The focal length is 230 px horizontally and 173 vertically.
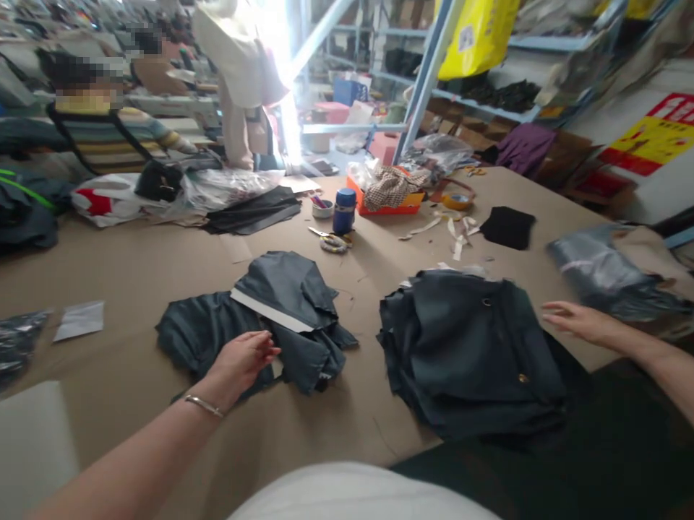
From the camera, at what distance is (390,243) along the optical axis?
801mm

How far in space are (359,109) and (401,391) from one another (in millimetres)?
2136

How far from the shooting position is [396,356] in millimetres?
435

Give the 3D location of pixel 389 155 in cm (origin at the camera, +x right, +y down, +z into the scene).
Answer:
(23.5, -76.7, 126.3)

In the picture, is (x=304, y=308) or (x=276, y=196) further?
(x=276, y=196)

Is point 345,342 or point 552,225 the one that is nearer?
point 345,342

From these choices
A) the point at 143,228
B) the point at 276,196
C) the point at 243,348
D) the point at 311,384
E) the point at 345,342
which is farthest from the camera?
the point at 276,196

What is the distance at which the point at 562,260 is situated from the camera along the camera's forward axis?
754 mm

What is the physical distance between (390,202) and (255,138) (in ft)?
2.040

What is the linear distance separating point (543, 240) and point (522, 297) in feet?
2.116

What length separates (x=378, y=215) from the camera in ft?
2.970

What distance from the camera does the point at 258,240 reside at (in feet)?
2.493

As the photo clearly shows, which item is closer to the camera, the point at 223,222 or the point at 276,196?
the point at 223,222

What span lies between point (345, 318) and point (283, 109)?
3.206ft

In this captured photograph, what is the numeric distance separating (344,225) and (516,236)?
0.703m

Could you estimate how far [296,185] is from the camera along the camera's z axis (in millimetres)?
993

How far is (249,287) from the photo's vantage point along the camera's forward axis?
0.597m

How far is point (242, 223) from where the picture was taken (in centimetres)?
79.2

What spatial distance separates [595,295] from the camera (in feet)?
2.037

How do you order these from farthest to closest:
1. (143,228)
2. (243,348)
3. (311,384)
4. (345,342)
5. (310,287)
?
(143,228)
(310,287)
(345,342)
(311,384)
(243,348)

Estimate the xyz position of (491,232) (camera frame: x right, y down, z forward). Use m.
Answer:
(0.579, -0.146, 0.910)

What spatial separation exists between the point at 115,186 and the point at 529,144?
245.6 cm

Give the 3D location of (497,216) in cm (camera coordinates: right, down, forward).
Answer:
(67.8, -26.2, 102.6)
